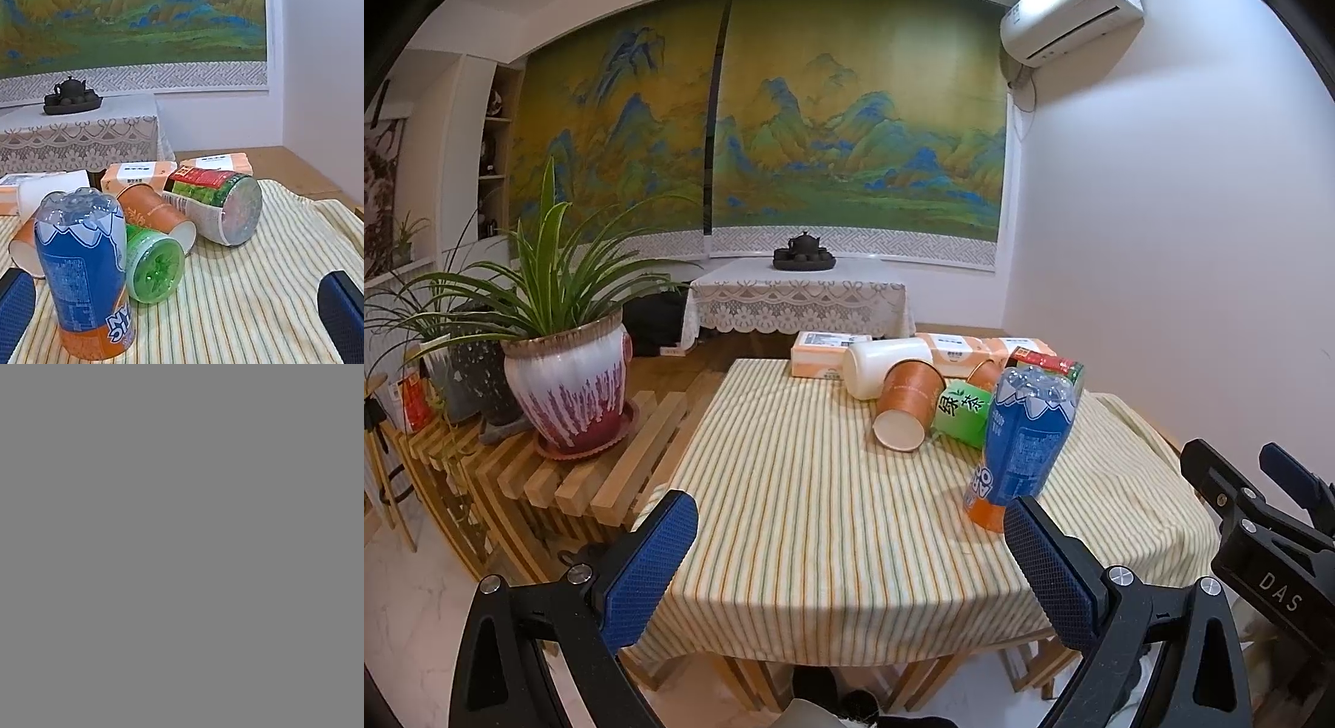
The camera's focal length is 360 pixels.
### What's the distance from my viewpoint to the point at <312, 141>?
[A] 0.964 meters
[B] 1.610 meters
B

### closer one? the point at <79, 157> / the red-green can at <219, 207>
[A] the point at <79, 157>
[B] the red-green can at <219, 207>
B

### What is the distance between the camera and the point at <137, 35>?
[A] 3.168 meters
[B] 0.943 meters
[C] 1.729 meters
C

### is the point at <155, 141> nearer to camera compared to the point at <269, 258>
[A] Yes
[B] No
B

